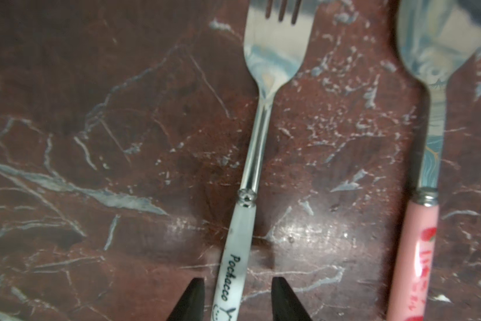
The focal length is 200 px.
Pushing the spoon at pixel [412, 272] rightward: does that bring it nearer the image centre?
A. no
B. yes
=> A
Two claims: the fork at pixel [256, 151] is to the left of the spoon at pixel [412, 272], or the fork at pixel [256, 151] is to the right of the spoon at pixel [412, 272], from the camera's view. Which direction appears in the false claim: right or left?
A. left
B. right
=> B
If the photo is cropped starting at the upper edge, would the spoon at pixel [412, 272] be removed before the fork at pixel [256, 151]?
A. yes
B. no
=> B
